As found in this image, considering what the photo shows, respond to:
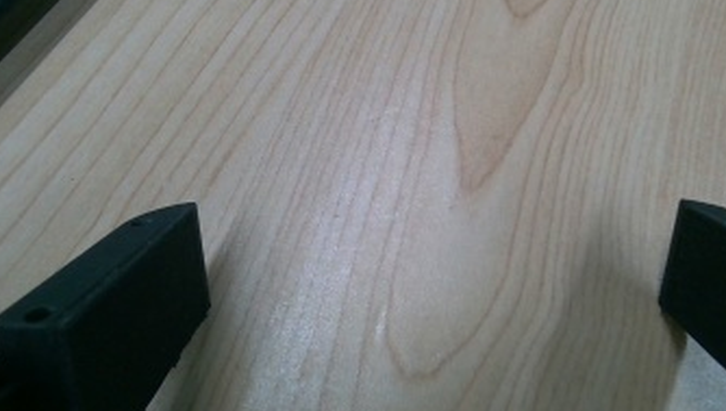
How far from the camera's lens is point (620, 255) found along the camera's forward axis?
0.121 meters

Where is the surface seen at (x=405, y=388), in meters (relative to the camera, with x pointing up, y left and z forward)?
(-0.043, -0.010, 0.113)

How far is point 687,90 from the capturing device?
0.453 feet

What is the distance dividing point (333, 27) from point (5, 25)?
104 mm

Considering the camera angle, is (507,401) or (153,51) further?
(153,51)

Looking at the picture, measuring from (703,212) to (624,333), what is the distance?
0.043 m

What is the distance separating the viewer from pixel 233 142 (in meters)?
0.139

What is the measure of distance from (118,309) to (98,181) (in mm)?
83

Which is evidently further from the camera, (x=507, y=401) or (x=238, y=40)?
(x=238, y=40)

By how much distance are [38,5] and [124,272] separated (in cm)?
14.0

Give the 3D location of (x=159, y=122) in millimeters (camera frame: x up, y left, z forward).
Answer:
(25, 61, 142)

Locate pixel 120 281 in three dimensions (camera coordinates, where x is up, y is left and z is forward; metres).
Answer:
(-0.011, 0.034, 0.067)

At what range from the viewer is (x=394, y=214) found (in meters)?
0.129

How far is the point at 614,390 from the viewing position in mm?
110

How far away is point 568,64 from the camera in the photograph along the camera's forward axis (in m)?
0.144

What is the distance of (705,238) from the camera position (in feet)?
0.275

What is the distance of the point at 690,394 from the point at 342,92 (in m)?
0.117

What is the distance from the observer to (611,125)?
0.135 meters

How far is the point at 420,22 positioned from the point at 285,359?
0.111m

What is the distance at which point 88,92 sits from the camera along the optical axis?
14.8 cm
